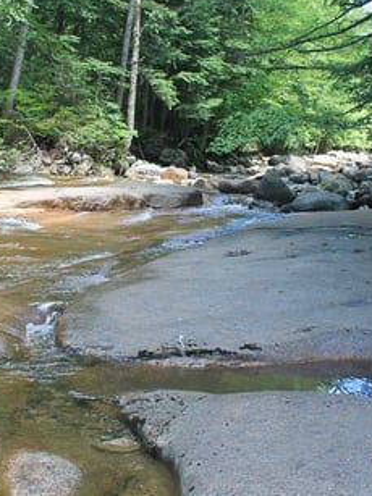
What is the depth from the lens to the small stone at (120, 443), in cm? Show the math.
Opposite edges: (96, 445), (140, 445)
Real span across the view ~ 17.8 cm
Span in pixels = 140 - 96 = 44 px
Focal length ~ 590 px
Depth = focal length * real span / span in pixels = 590 * 17.8 / 44 = 238.7 cm
